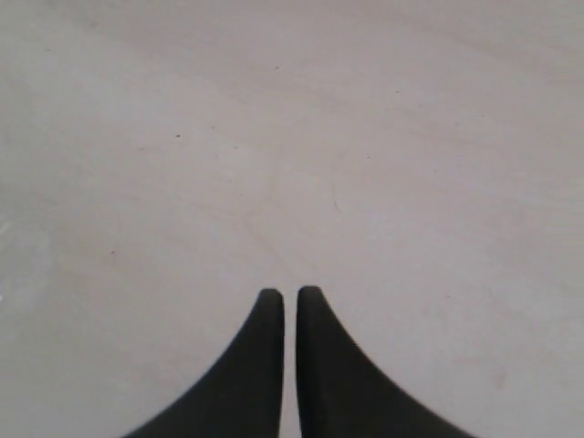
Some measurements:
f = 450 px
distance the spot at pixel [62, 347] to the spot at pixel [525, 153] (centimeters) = 26.5
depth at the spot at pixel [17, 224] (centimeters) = 25.6
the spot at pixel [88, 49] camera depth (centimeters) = 26.6
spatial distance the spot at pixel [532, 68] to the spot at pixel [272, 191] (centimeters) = 15.2
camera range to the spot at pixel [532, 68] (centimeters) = 24.0
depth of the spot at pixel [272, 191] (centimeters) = 24.5
